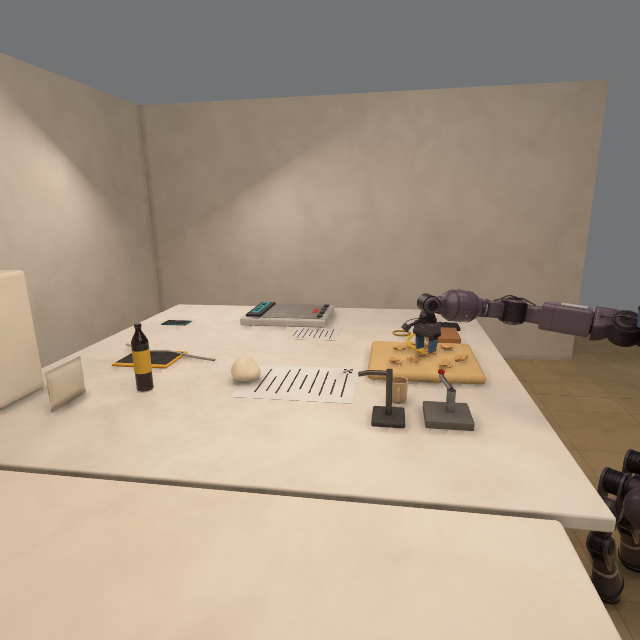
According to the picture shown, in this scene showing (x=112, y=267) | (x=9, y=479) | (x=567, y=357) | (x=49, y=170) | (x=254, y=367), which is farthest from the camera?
(x=567, y=357)

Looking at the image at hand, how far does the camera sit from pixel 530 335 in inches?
178.99

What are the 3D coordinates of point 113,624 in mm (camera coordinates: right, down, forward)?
(-427, 629, 922)

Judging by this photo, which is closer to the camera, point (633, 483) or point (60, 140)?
point (633, 483)

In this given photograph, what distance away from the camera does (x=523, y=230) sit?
14.135 ft

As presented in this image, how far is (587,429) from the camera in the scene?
10.440 ft

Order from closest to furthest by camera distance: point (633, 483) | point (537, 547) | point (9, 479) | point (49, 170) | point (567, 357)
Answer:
point (537, 547)
point (9, 479)
point (633, 483)
point (49, 170)
point (567, 357)

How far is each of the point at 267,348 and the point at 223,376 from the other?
0.476 metres

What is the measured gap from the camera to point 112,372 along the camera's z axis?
233.0cm

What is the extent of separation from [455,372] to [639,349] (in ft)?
12.934

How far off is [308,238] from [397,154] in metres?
1.199

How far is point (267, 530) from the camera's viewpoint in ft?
3.876

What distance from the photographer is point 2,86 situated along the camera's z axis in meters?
3.011

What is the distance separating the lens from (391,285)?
182.87 inches

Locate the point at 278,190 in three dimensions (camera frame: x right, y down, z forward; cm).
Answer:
(-42.7, -133.1, 458.6)

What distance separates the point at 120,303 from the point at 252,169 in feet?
6.184

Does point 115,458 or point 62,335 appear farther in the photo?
point 62,335

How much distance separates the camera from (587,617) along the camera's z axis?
0.921 metres

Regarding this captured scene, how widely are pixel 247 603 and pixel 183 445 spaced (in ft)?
2.434

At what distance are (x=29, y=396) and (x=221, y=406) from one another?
921 millimetres

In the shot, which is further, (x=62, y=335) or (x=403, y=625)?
(x=62, y=335)

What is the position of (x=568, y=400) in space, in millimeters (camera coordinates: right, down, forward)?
(2032, 658, 3648)

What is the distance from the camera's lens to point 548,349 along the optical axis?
179.24 inches
